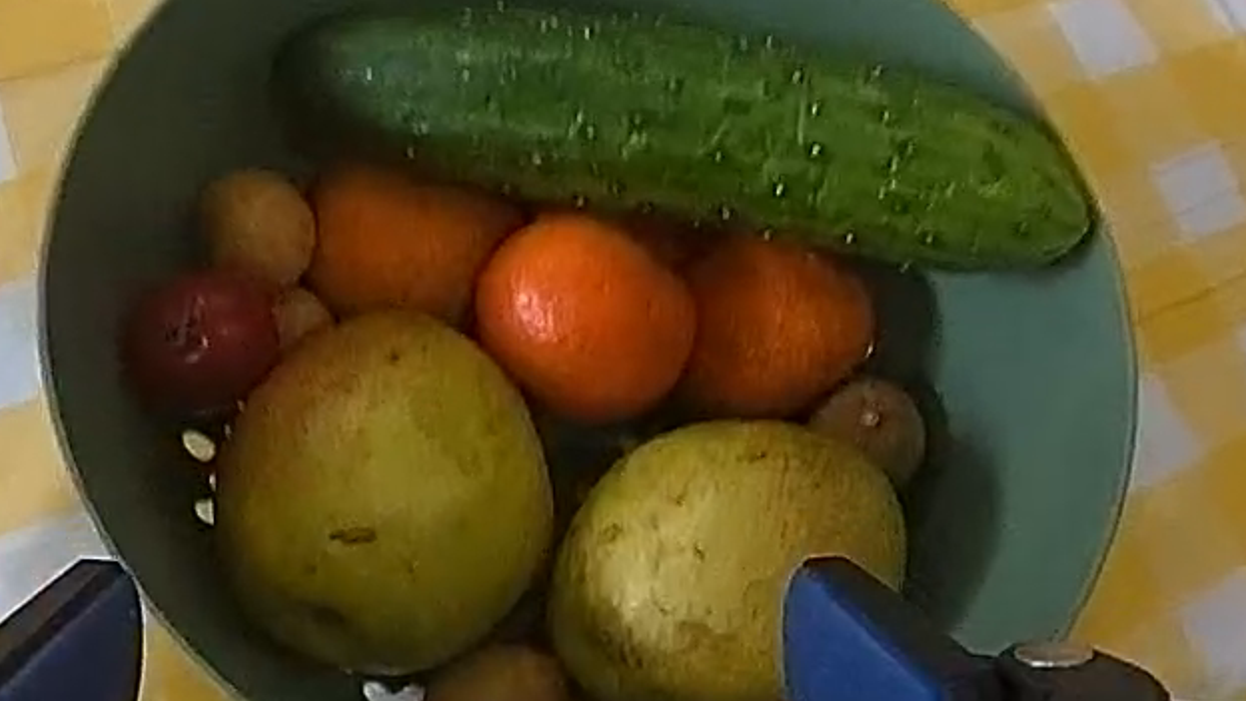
If the photo were cut along a vertical line running between the cucumber and the red cherry tomato near (204, 330), which piece would hold the red cherry tomato near (204, 330), the right or left one? -> left
If the cucumber were nudged slightly leftward in the image, would it get farther sideways from the red cherry tomato near (204, 330)? -> no
Turn the image a quarter turn anticlockwise: which of the red cherry tomato near (204, 330) or the cucumber is then nearer the left-hand edge? -> the cucumber
Sweeping your eyes across from the right edge, would the green bowl near (1025, 376) be seen after or before the midpoint? -> before
